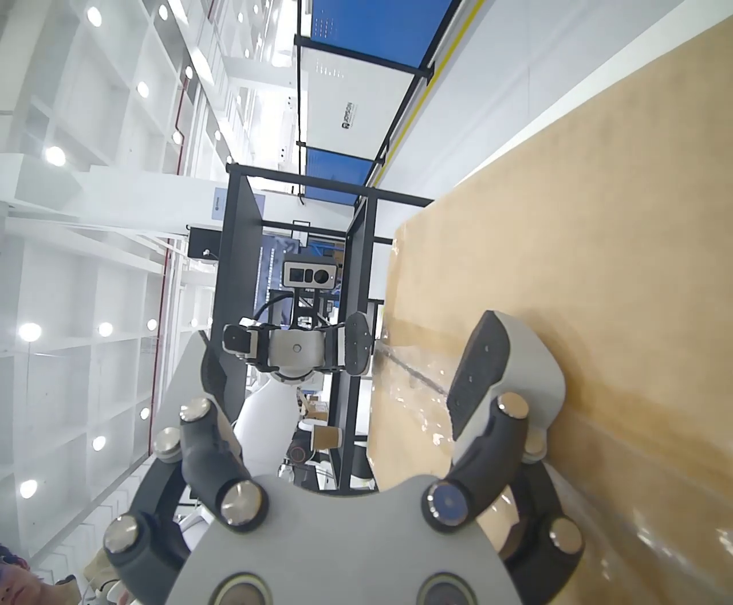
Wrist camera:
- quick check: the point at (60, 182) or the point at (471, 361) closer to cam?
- the point at (471, 361)
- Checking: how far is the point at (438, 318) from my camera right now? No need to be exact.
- 7 inches
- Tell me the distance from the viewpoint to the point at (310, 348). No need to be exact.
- 11 inches
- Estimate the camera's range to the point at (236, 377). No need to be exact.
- 31 inches
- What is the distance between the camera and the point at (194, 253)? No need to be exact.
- 126 inches
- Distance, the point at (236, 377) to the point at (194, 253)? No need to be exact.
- 119 inches
